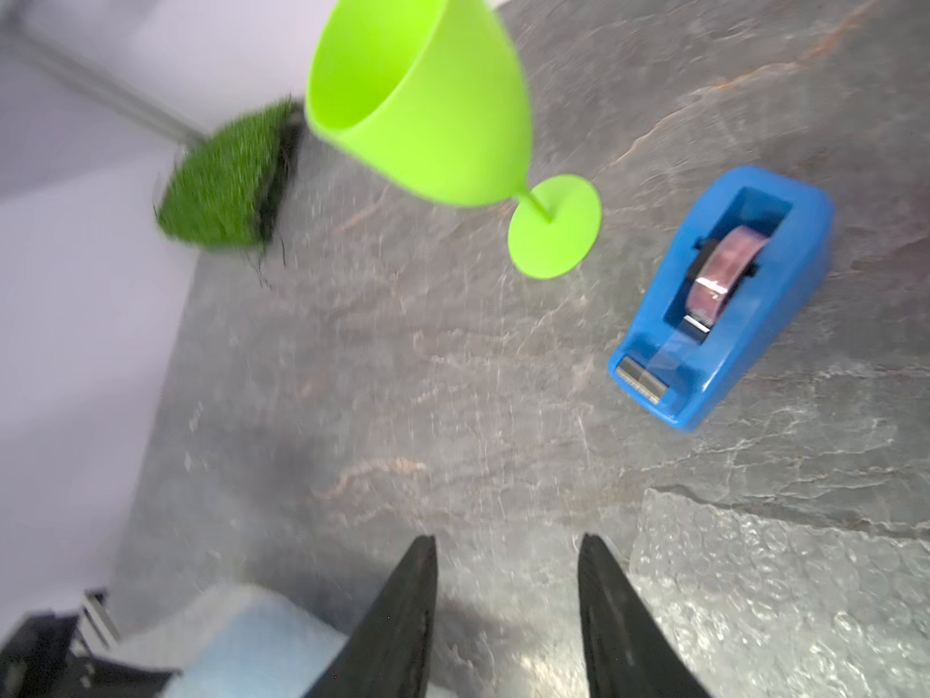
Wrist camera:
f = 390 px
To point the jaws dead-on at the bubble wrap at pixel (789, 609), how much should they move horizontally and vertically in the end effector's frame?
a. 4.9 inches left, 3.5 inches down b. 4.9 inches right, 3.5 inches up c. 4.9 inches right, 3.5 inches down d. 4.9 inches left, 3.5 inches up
c.
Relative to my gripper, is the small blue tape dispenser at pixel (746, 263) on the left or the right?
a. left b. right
b.
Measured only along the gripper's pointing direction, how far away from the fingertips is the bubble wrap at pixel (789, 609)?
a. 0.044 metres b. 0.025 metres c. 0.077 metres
a.
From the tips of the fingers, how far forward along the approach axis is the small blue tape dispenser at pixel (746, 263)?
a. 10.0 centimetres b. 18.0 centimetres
a.
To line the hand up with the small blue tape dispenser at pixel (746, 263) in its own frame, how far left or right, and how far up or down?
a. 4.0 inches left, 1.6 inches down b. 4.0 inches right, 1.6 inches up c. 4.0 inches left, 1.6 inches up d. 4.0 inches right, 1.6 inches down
b.
